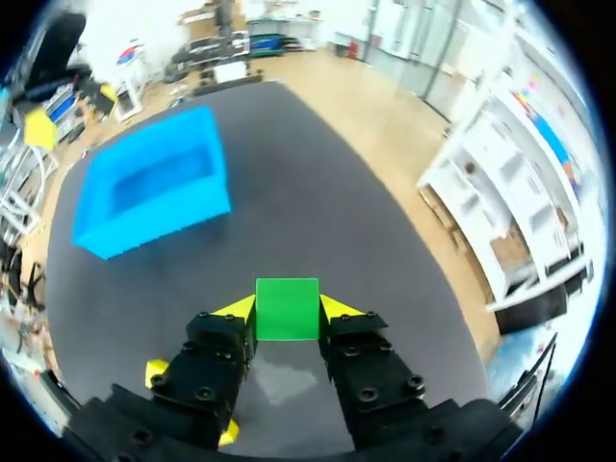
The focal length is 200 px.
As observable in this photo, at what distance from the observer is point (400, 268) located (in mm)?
229

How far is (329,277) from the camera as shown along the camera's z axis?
22.1 cm

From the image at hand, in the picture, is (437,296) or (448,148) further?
(448,148)

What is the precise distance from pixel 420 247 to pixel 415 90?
329.0 cm

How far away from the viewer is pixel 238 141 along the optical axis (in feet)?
1.054

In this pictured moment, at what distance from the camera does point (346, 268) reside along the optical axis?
22.7 cm

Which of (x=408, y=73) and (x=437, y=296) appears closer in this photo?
(x=437, y=296)

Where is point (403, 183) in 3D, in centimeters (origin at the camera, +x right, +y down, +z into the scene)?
(76.6, -29.2, 127.7)

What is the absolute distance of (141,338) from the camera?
16.4cm

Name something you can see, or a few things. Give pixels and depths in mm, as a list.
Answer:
- green cube (287, 308): 98 mm

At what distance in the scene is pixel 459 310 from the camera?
0.651 ft

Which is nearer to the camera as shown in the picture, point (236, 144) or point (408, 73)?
point (236, 144)

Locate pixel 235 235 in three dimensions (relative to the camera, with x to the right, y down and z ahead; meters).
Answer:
(-0.072, 0.013, 0.238)

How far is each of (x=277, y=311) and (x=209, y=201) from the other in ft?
0.540

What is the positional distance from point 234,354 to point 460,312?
11.79 inches

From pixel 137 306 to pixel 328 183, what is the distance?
31.2 centimetres

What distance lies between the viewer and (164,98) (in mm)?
1777

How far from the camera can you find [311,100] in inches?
67.61
